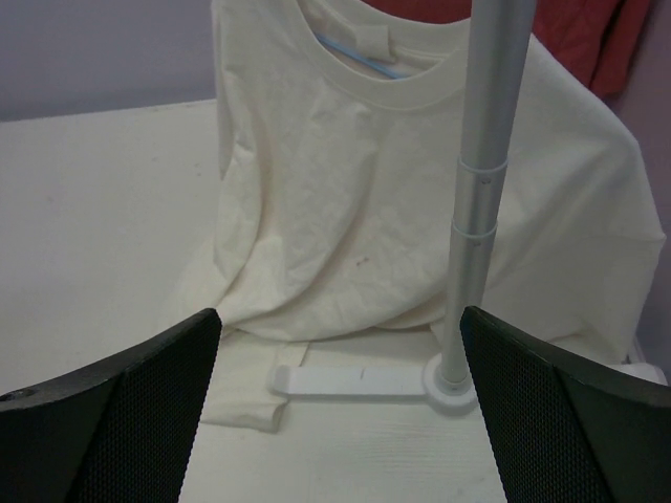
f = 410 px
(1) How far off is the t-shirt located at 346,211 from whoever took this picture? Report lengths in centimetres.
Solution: 39 centimetres.
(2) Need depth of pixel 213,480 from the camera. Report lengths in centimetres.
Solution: 40 centimetres.
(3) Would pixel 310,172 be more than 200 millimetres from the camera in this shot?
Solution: Yes.
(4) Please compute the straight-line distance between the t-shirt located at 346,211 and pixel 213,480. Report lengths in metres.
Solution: 0.30 metres.
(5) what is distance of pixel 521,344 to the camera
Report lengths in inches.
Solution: 4 inches.
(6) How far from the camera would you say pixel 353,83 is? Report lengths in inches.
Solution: 13 inches.
